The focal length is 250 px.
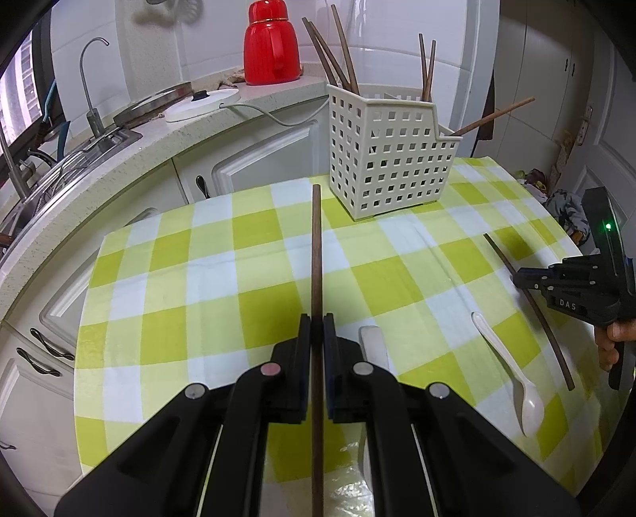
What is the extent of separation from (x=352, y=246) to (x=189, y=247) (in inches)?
7.49

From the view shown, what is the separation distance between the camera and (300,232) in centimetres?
27.6

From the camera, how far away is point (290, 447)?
0.140 metres

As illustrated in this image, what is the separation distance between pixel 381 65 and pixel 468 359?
0.592 meters

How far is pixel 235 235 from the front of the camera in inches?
10.83

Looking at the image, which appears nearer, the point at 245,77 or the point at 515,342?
the point at 515,342

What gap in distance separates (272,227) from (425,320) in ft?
0.636

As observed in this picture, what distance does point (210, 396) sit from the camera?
0.067m

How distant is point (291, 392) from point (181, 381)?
15.5 cm

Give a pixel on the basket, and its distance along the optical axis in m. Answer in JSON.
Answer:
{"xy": [394, 159], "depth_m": 0.228}

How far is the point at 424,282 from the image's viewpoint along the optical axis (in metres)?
0.231

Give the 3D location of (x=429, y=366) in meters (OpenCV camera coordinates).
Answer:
(0.095, 0.087, 0.177)

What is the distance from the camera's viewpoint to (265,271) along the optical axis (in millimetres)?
242

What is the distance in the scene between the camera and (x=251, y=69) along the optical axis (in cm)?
42.4

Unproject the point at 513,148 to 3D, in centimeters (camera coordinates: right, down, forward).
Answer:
(171.4, -98.3, 144.2)

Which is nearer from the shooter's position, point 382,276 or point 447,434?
point 447,434

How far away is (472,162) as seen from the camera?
0.413 m
